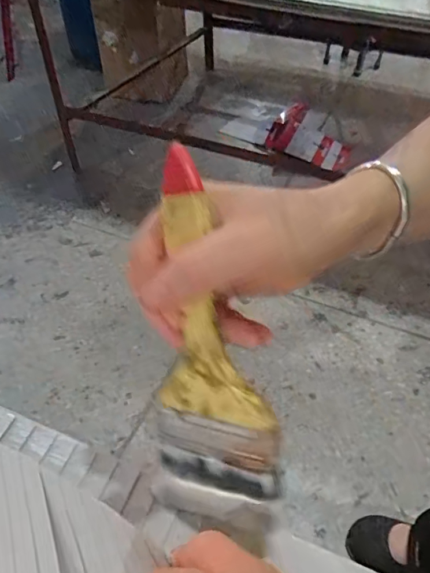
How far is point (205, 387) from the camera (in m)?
0.218
